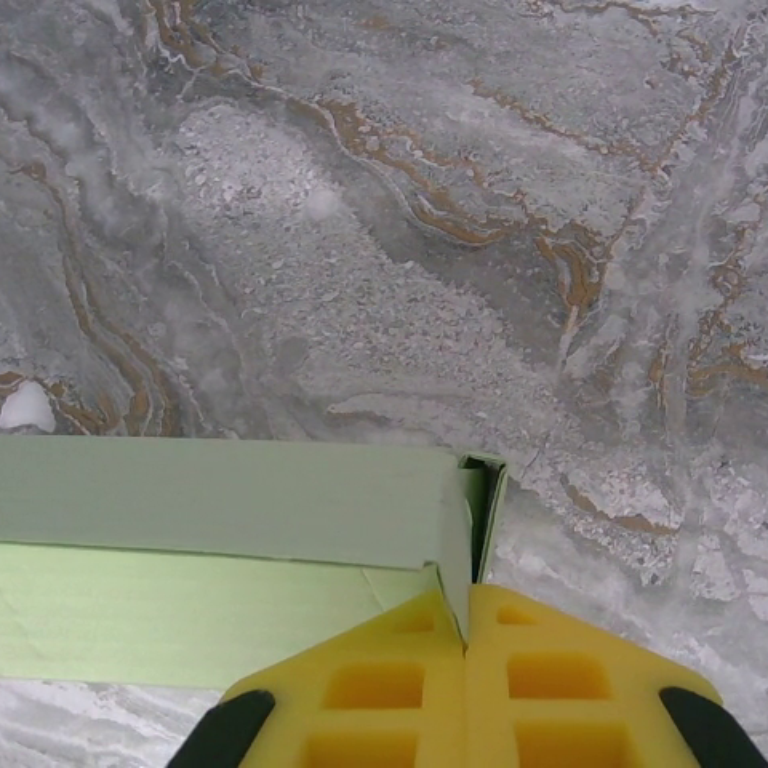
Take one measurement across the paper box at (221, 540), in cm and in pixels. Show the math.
Real span ≈ 4.7 cm
Edges: (216, 687), (225, 441)
Span in the image = sqrt((225 - 216)^2 + (687 - 441)^2) = 246 px
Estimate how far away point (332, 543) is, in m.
0.090
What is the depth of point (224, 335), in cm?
21.9
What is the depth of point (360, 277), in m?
0.219
